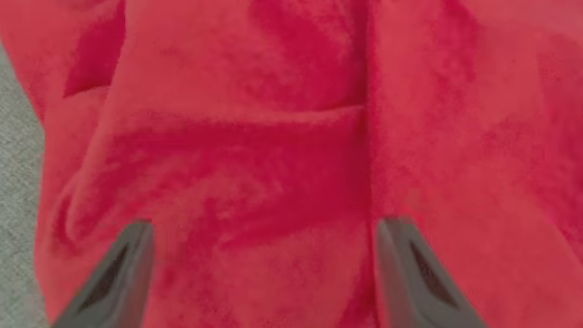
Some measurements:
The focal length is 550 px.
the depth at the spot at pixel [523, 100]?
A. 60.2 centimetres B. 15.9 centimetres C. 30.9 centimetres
B. 15.9 centimetres
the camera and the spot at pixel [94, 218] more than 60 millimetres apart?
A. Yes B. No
A. Yes
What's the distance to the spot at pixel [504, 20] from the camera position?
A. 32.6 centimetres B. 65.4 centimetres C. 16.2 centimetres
C. 16.2 centimetres
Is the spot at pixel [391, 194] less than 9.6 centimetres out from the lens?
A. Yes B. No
B. No
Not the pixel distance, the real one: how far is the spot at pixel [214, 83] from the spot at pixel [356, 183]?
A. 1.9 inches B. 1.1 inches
A. 1.9 inches
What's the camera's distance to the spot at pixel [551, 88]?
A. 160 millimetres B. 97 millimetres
A. 160 millimetres
